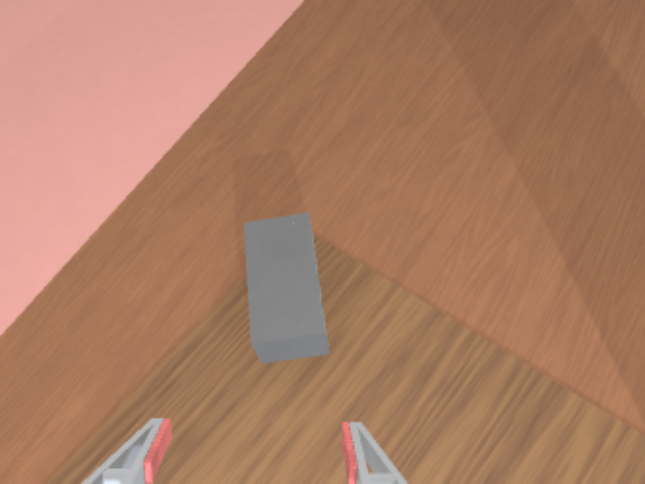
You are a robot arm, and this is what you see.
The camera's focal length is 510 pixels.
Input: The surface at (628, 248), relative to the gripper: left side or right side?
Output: Right
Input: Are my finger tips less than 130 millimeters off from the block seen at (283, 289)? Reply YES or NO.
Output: NO
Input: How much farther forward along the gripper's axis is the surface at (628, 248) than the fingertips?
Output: 216 millimeters
